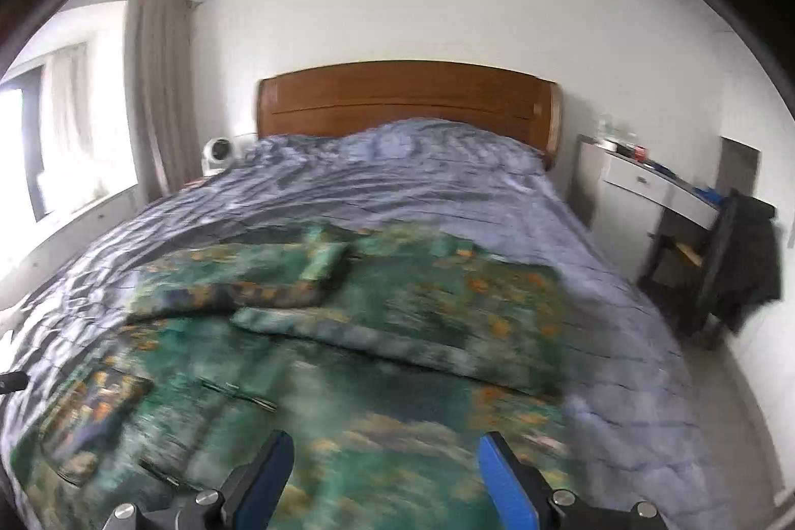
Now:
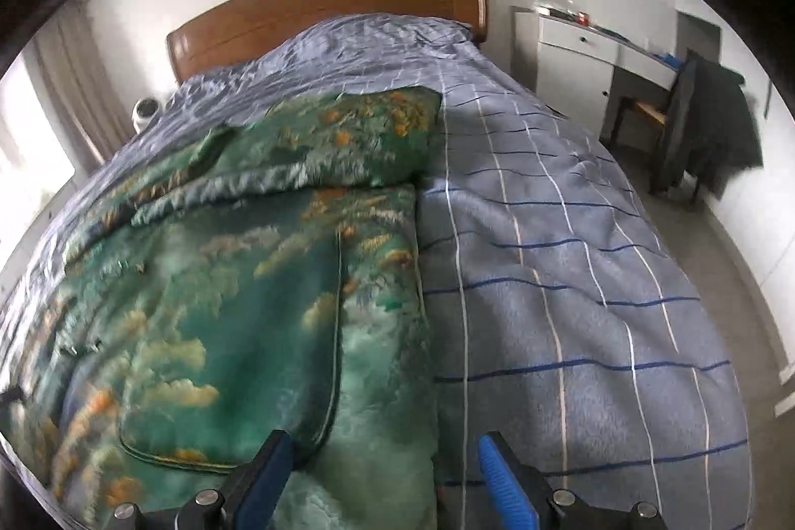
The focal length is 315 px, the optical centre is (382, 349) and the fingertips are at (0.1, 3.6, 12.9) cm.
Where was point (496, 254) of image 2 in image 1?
[619, 483]
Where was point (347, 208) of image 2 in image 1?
[513, 423]
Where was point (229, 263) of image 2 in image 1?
[411, 466]
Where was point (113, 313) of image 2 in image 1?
[235, 458]
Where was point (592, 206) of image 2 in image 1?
[673, 425]
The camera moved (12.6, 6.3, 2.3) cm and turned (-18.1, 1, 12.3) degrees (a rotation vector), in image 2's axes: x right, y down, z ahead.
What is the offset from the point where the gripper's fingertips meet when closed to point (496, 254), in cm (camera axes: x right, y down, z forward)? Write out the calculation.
Same point in image 1: (619, 483)
Lens distortion: too large to triangulate
Depth ~ 18.1 cm
Right of the camera ~ 7.2 cm
Down from the camera ~ -5.9 cm
From the fingertips = (right, down, depth) - fingertips = (7.2, -5.9, 18.1) - (0.1, 3.6, 12.9) = (7.1, -9.5, 5.2) cm
Is that point where the fingertips would close? no
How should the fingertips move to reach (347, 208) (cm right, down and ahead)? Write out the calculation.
Same point in image 1: (513, 423)
Lens distortion: too large to triangulate
Depth ~ 19.7 cm
Right of the camera ~ -2.3 cm
Down from the camera ~ -9.5 cm
From the fingertips = (right, down, depth) - fingertips = (-2.3, -9.5, 19.7) - (0.1, 3.6, 12.9) = (-2.4, -13.1, 6.8) cm
Is that point where the fingertips would close? no
